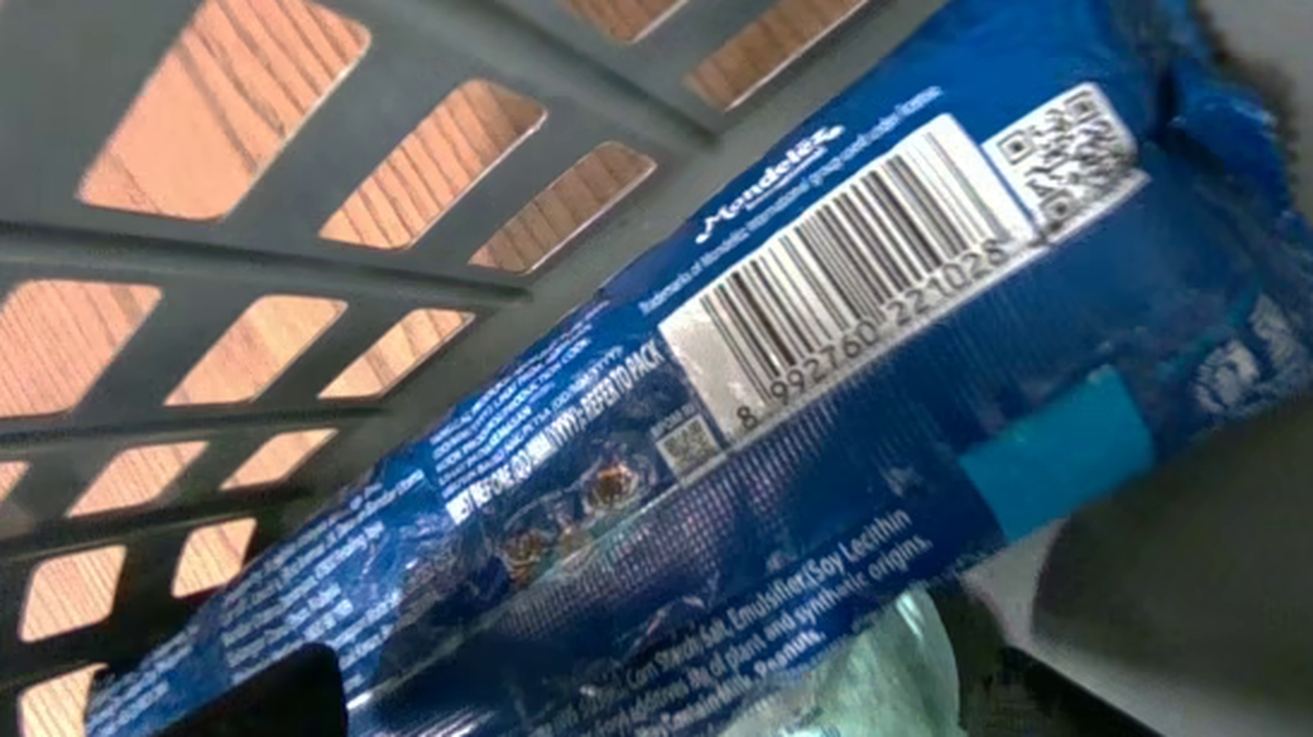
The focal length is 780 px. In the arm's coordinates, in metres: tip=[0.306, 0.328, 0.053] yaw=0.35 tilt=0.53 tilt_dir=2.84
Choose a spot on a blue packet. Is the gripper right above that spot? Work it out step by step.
Blue packet: pixel (1009, 284)
Where the gripper would land: (647, 690)
Offset right in the picture ≈ 0.037 m
Offset up in the picture ≈ 0.049 m
Picture right, in the arm's axes = (cos(yaw), sin(yaw)) = (cos(0.35), sin(0.35)) = (0.939, 0.343)
Picture up, in the arm's axes = (-sin(yaw), cos(yaw)) = (-0.343, 0.939)
Move = offset right · picture right + offset up · picture up = 0.037 · (0.939, 0.343) + 0.049 · (-0.343, 0.939) = (0.018, 0.059) m
New position = tip + move = (0.306, 0.328) + (0.018, 0.059) = (0.324, 0.387) m
Distance to move = √(0.018² + 0.059²) = 0.062 m
Lined up (within 0.02 m)? 0.062 ≥ 0.02, so no
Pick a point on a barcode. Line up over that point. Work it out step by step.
Barcode: pixel (918, 234)
Where the gripper would land: (647, 690)
Offset right in the picture ≈ 0.028 m
Offset up in the picture ≈ 0.054 m
Picture right, in the arm's axes = (cos(yaw), sin(yaw)) = (cos(0.35), sin(0.35)) = (0.939, 0.343)
Picture up, in the arm's axes = (-sin(yaw), cos(yaw)) = (-0.343, 0.939)
Move = offset right · picture right + offset up · picture up = 0.028 · (0.939, 0.343) + 0.054 · (-0.343, 0.939) = (0.008, 0.060) m
New position = tip + move = (0.306, 0.328) + (0.008, 0.060) = (0.314, 0.388) m
Distance to move = √(0.008² + 0.060²) = 0.061 m
Lined up before the move (within 0.02 m)? 0.061 ≥ 0.02, so no
